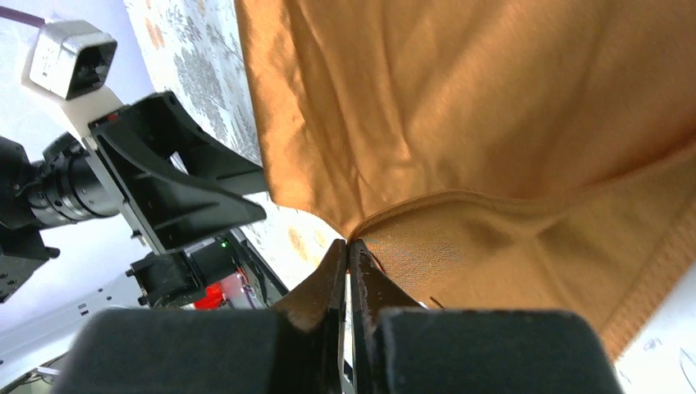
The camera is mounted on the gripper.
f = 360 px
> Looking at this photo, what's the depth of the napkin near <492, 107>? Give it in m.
0.123 metres.
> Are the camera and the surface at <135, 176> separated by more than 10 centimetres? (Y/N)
Y.
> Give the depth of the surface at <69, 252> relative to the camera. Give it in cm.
71.5 centimetres.
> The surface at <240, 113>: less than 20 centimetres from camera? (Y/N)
N.
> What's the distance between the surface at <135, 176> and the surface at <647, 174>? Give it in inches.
10.3 inches.
